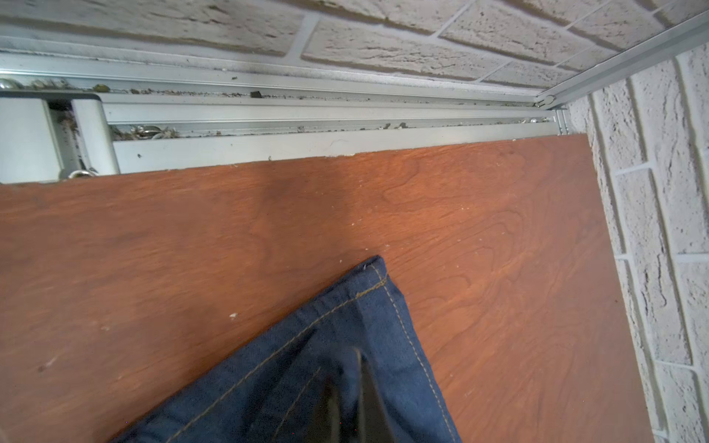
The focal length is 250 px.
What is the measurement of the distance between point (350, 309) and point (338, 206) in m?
0.06

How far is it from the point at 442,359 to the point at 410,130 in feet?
0.63

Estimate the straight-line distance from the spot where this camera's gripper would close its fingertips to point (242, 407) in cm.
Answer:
6.2

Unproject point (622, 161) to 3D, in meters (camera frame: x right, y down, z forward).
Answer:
(0.473, -0.110, 0.427)

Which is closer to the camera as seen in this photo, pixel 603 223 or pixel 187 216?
pixel 187 216

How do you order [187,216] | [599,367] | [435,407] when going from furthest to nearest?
[599,367]
[435,407]
[187,216]

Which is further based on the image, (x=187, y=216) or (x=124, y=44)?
(x=124, y=44)

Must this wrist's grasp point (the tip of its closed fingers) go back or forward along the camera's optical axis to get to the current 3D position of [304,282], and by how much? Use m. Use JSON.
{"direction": "forward", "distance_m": 0.051}

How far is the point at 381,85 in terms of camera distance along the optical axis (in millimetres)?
253

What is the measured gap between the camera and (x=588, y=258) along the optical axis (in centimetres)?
39.0

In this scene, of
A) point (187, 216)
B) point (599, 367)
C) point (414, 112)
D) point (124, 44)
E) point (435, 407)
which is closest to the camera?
point (187, 216)

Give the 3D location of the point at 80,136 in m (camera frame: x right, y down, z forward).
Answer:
(-0.127, -0.041, 0.118)

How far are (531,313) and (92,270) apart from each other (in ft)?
1.20

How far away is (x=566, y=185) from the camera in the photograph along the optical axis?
37.5 centimetres

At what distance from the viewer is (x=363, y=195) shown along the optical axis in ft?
0.57

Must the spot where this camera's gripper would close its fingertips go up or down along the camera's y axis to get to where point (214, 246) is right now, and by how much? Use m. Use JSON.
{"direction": "up", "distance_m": 0.043}

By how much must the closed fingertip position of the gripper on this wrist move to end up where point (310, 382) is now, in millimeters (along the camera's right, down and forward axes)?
(-19, 25, 38)

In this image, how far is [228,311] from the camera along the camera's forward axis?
0.404 ft

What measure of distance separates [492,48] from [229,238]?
307 mm

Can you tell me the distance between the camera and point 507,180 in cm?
28.3

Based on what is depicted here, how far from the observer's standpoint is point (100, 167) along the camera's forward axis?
0.12m

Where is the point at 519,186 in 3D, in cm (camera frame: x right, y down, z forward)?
(20.6, -4.8, 29.7)

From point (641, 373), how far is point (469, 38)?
25.46 inches

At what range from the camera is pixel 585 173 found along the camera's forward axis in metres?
0.42

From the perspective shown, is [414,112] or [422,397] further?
[414,112]

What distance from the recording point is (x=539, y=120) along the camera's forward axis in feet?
1.33
